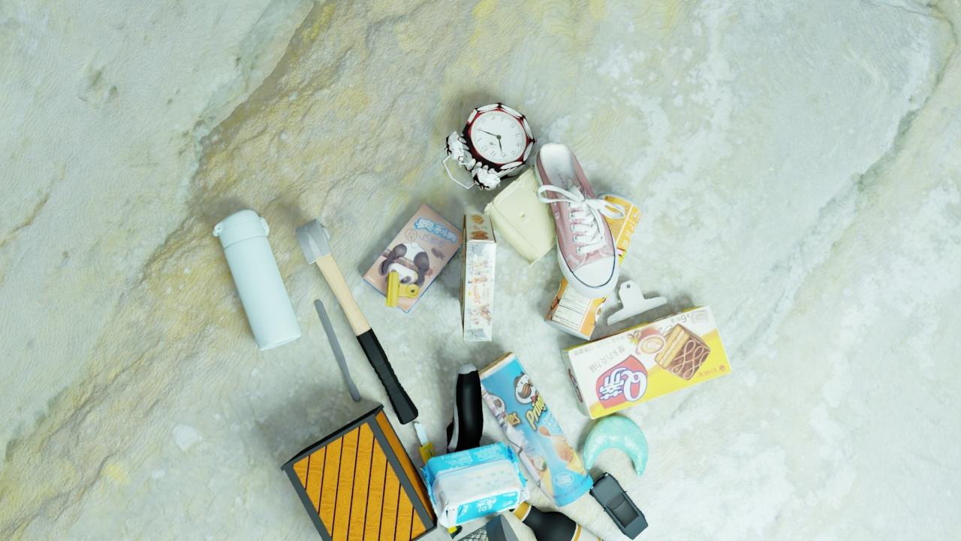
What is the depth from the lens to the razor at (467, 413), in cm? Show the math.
Opposite edges: (465, 364), (465, 450)
Actual size parallel to the image plane ≈ 12.5 cm
Size in the image = 450 - 364 = 86 px
Focal length ≈ 690 px
Distance from the camera = focal length × actual size / size in the image = 690 × 12.5 / 86 = 100.3 cm
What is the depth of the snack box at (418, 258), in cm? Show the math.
Opposite edges: (442, 216), (380, 293)
Actual size parallel to the image plane ≈ 15.2 cm
Size in the image = √((442 - 380)² + (293 - 216)²) = 99 px
Distance from the camera = focal length × actual size / size in the image = 690 × 15.2 / 99 = 105.9 cm
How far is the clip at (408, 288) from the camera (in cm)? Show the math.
Opposite edges: (395, 270), (394, 307)
Actual size parallel to the image plane ≈ 5.3 cm
Size in the image = √((395 - 394)² + (307 - 270)²) = 37 px
Distance from the camera = focal length × actual size / size in the image = 690 × 5.3 / 37 = 98.8 cm
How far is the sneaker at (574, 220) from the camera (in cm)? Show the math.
Opposite edges: (557, 142), (605, 297)
Actual size parallel to the image plane ≈ 23.0 cm
Size in the image = √((605 - 557)² + (297 - 142)²) = 162 px
Distance from the camera = focal length × actual size / size in the image = 690 × 23.0 / 162 = 98.0 cm
